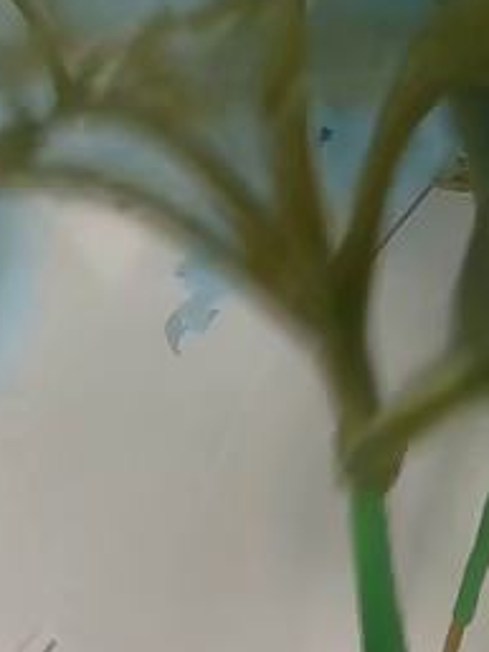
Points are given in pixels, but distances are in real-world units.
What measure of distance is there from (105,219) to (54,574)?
0.247ft

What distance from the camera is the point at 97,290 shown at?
224mm

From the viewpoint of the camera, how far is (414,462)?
0.705 feet

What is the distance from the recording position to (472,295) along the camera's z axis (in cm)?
20.6

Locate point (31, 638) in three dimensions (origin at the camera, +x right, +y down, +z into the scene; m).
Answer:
(-0.043, 0.064, 0.219)

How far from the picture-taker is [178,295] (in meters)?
0.220

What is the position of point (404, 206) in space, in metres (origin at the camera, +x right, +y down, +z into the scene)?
(0.034, -0.026, 0.209)

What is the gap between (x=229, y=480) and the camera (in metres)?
0.219

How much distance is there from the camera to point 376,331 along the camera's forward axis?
0.212 m

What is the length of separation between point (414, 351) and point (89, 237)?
74 millimetres

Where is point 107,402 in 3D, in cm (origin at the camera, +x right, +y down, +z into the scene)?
(-2.9, 1.6, 22.2)

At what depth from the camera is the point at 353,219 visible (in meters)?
0.208

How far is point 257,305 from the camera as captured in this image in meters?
0.216

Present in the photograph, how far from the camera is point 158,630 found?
0.217 metres

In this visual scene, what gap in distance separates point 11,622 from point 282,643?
56 millimetres
